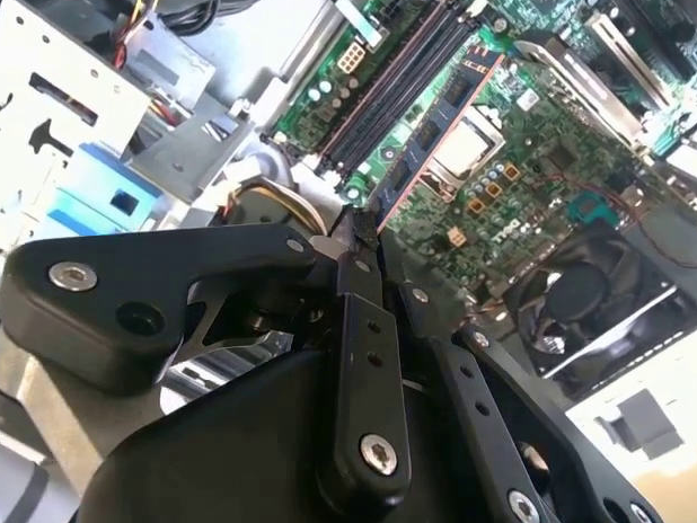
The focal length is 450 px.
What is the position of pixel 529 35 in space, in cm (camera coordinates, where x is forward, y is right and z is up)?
(26.3, 10.8, 13.5)

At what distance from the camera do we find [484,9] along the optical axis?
0.922 ft

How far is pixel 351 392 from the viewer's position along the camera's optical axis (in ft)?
0.235

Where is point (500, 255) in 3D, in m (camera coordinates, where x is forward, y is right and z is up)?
(0.392, 0.134, 0.005)

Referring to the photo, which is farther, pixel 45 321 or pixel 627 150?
pixel 627 150

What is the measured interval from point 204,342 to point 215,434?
0.126 ft

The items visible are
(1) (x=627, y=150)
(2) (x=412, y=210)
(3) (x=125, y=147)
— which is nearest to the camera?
(3) (x=125, y=147)

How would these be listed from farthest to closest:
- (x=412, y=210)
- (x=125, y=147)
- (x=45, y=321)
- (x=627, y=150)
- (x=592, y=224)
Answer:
(x=412, y=210)
(x=592, y=224)
(x=627, y=150)
(x=125, y=147)
(x=45, y=321)

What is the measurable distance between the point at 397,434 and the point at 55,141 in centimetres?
20.8

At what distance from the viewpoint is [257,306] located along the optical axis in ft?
0.353

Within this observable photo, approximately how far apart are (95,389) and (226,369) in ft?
0.699

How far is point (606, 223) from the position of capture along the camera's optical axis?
12.04 inches

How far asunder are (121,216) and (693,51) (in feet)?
1.241

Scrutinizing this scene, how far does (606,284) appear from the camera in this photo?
27.9cm

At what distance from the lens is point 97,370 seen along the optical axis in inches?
2.54

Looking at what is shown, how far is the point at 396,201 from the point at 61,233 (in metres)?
0.166

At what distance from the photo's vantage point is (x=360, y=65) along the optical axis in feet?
1.018

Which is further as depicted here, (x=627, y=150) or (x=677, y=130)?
(x=677, y=130)

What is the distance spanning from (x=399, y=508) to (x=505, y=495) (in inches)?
0.62

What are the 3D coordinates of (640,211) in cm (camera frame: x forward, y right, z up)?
(32.6, 21.5, 3.7)

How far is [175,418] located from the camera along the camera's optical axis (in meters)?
0.062

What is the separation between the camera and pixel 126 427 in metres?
0.064
